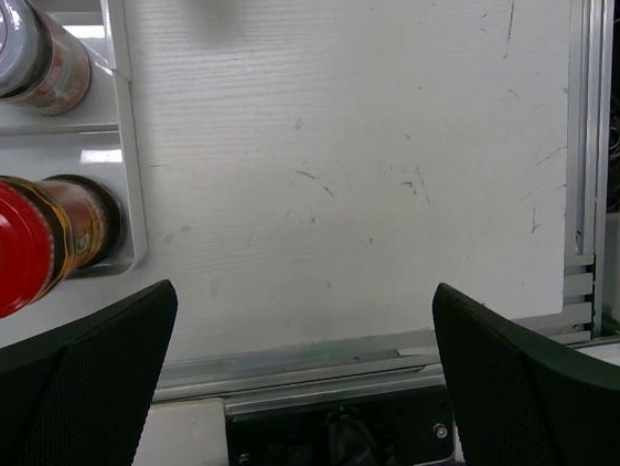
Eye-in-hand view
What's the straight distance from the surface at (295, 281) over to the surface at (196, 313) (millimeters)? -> 83 mm
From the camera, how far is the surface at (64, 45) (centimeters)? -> 26.5 cm
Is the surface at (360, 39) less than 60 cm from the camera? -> yes
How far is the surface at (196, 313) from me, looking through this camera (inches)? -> 13.7 in
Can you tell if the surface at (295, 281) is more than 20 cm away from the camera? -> yes
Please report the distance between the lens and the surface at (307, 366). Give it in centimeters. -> 37.8 cm
